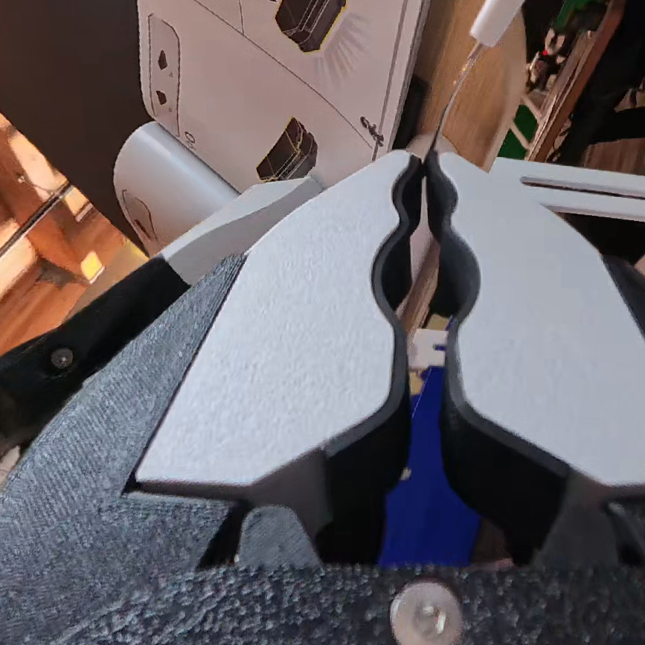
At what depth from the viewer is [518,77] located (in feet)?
0.44

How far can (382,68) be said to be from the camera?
143mm

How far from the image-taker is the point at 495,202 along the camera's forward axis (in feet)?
0.34

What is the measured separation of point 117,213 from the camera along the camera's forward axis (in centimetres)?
41.2

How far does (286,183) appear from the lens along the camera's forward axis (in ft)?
0.66

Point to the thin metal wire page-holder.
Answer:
(451, 95)

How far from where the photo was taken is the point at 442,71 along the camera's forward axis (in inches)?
5.38

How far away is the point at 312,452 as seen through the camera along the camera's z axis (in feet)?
0.24

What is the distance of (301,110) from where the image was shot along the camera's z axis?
0.600 feet
